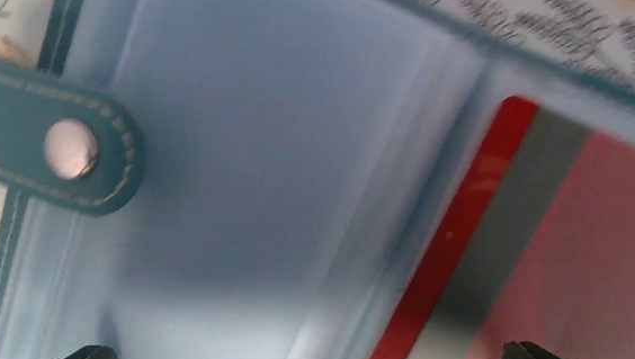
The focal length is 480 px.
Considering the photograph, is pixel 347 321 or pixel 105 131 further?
pixel 347 321

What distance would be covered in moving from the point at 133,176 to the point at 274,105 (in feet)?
0.09

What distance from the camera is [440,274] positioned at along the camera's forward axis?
0.10 metres

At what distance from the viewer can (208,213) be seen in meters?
0.09

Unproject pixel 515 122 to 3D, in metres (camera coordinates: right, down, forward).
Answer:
(0.036, -0.011, 0.091)

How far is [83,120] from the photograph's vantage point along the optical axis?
0.08 m

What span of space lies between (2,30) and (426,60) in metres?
0.09

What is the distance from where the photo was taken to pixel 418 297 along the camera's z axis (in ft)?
0.32

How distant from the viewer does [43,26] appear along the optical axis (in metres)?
0.10

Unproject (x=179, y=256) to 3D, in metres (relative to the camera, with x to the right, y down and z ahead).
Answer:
(-0.026, 0.014, 0.089)

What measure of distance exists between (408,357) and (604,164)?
0.05 metres

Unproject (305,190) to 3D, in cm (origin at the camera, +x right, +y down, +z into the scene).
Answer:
(-0.2, 0.2, 8.8)

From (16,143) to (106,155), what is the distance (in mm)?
18

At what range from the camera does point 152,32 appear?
79 mm

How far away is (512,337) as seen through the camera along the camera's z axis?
99mm

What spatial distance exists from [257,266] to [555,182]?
59 mm

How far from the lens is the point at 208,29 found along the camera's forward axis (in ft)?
0.26

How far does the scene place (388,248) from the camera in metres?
0.09
